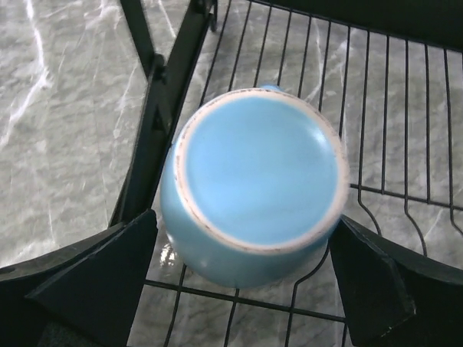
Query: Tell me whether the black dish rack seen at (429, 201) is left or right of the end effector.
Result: right
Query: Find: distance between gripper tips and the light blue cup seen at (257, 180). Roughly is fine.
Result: 57 millimeters
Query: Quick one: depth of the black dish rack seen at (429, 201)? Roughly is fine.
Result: 243 millimeters
